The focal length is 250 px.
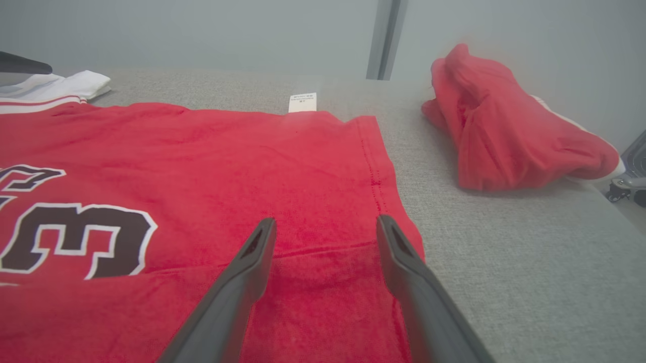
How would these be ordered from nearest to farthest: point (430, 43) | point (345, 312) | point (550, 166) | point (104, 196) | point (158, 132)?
1. point (345, 312)
2. point (104, 196)
3. point (550, 166)
4. point (158, 132)
5. point (430, 43)

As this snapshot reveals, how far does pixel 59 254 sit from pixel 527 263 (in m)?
0.256

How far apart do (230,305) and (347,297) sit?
0.058m

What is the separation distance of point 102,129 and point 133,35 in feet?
1.914

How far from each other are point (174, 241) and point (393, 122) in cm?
21.9

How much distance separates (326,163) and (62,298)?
0.511 feet

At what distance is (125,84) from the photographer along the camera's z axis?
0.265 metres

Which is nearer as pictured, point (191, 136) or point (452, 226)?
point (452, 226)

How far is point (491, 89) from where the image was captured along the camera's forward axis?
17.0 cm

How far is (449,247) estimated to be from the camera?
149 mm

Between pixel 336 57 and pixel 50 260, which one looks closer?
pixel 50 260

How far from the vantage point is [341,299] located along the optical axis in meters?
0.110

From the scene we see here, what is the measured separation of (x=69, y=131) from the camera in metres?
0.178

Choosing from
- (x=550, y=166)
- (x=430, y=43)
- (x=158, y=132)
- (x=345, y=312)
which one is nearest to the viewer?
(x=345, y=312)

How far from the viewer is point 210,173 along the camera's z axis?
0.536ft

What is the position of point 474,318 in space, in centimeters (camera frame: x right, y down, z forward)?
(7.6, 5.8, 12.3)

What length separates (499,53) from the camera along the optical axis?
615 mm

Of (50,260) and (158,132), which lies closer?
(50,260)

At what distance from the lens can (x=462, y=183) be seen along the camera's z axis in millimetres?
180

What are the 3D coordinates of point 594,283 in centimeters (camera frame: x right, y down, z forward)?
(16.7, 4.9, 14.5)

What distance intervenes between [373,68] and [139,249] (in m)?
0.678

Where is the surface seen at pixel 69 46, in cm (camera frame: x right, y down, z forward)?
(-61.8, -38.5, 56.8)

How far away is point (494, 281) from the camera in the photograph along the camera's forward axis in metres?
0.137
